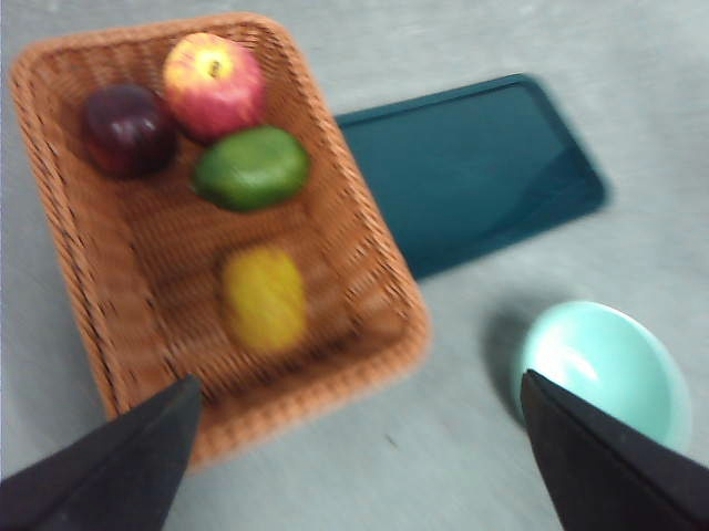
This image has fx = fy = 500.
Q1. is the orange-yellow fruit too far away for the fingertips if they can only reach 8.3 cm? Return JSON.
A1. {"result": true}

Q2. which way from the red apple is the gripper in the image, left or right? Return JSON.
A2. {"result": "right"}

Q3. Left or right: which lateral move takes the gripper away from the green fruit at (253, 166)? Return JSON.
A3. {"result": "right"}

